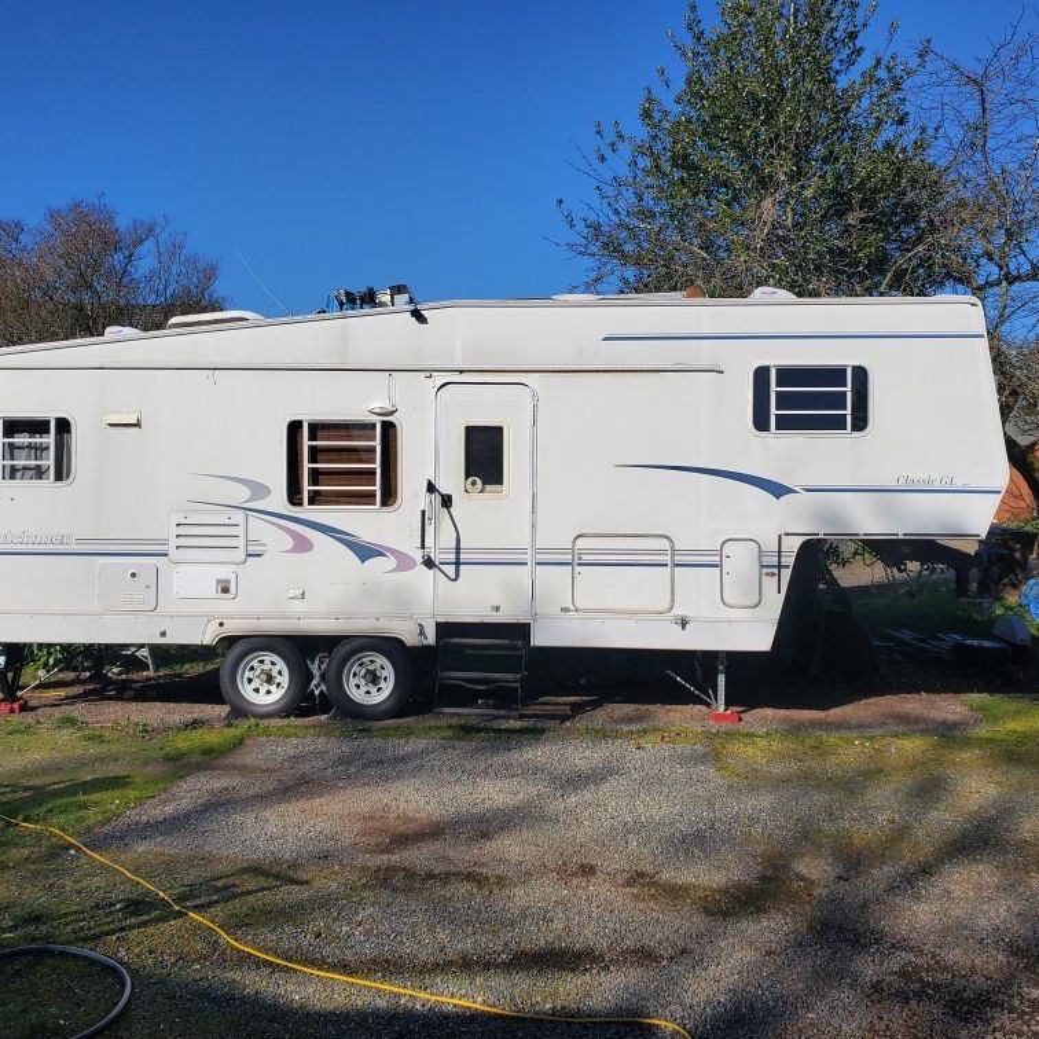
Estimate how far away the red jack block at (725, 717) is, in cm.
847.7
